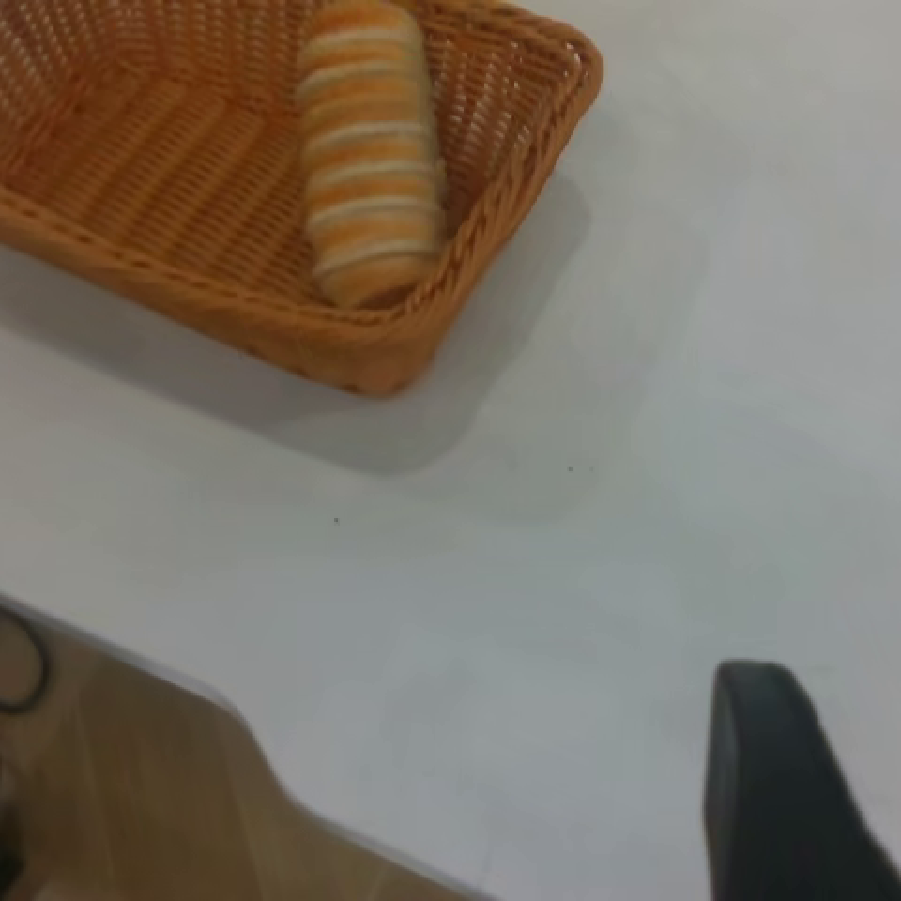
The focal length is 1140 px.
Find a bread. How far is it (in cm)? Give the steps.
Pixel: (370, 151)
Edges: (303, 157), (436, 147)
Apparent size = sqrt((436 - 303)^2 + (157 - 147)^2) = 133 px
Physical size ≈ 5.9 cm
Distance = focal length * physical size / apparent size = 1140 * 5.9 / 133 = 50.6 cm
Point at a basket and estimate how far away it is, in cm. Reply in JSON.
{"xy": [111, 139], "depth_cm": 57.2}
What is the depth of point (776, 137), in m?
0.60
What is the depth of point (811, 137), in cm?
60.3
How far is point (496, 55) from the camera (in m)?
0.52
